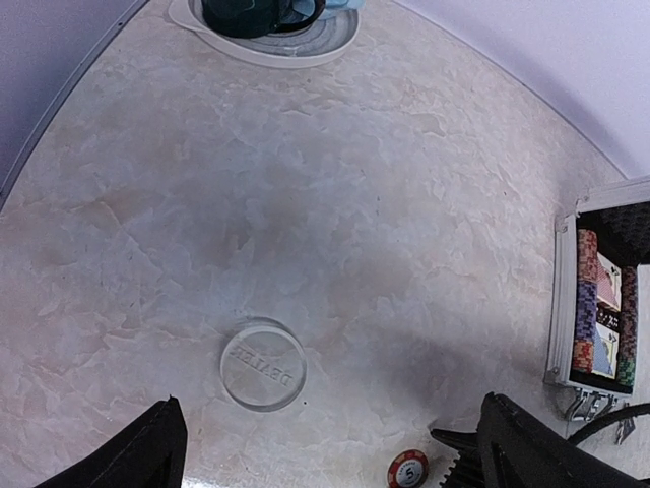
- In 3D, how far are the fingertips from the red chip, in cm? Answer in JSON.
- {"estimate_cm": 22.4}
